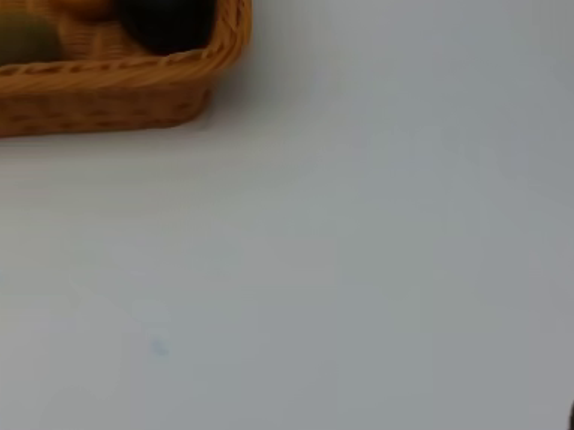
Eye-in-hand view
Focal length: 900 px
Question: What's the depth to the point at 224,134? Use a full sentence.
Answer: In this image, the depth of the point at 224,134 is roughly 55.1 centimetres.

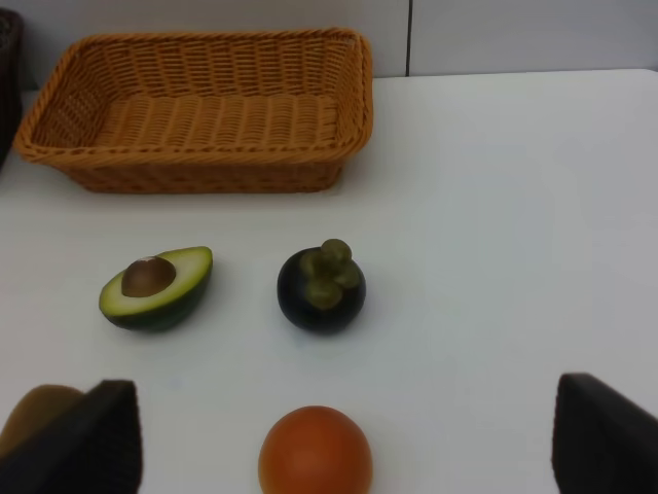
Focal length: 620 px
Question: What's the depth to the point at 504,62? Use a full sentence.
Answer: In this image, the depth of the point at 504,62 is roughly 67.0 centimetres.

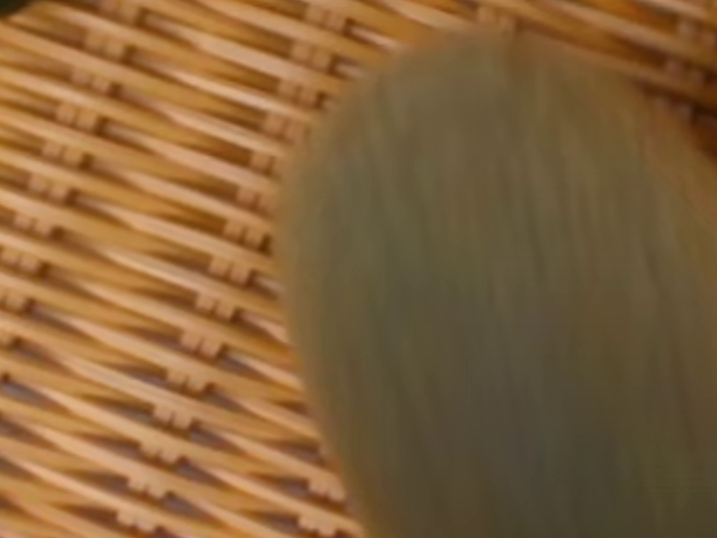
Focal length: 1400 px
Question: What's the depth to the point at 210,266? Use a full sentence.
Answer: In this image, the depth of the point at 210,266 is roughly 18.4 centimetres.

